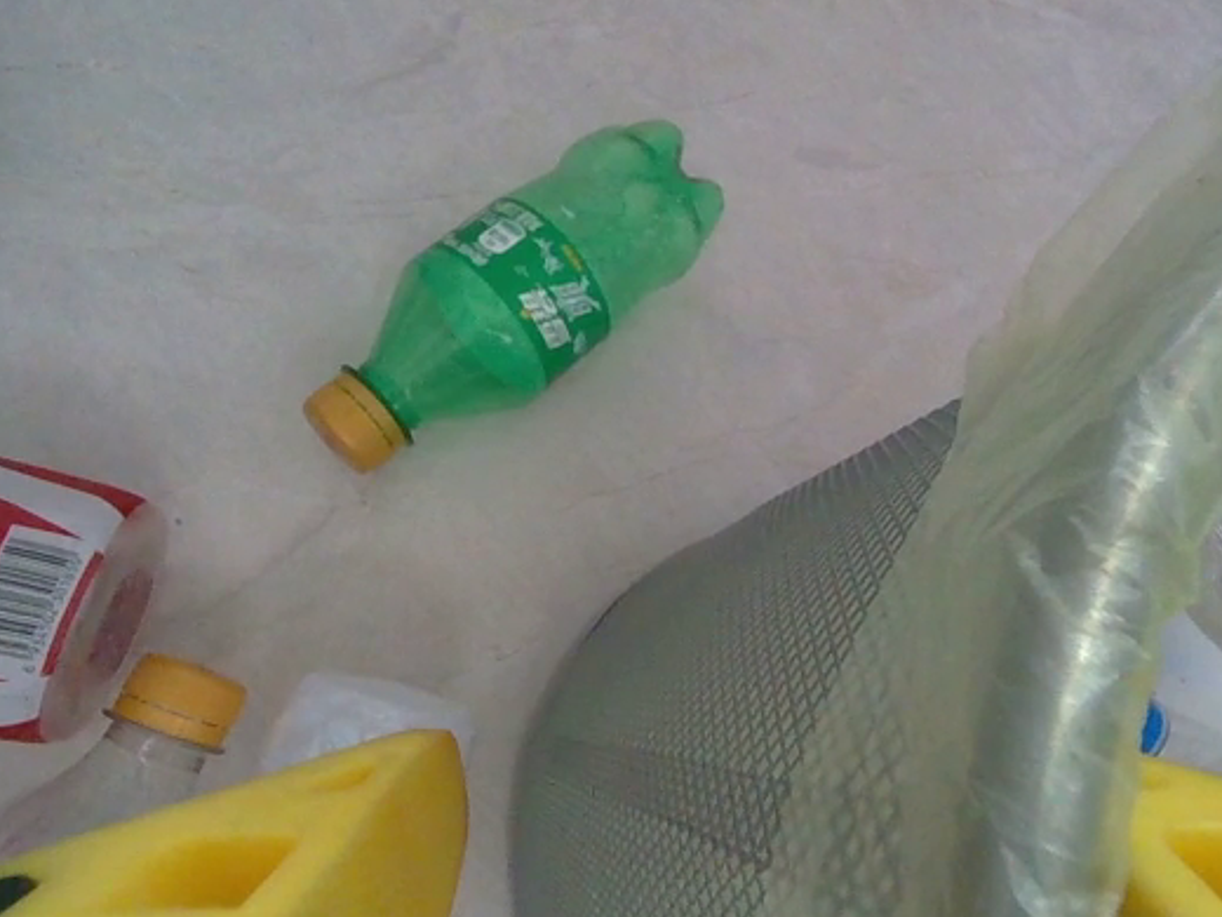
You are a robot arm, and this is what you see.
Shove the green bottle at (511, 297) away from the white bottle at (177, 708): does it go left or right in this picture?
right
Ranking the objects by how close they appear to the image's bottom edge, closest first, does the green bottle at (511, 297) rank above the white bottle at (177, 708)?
no
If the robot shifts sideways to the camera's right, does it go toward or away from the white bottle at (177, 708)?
away from
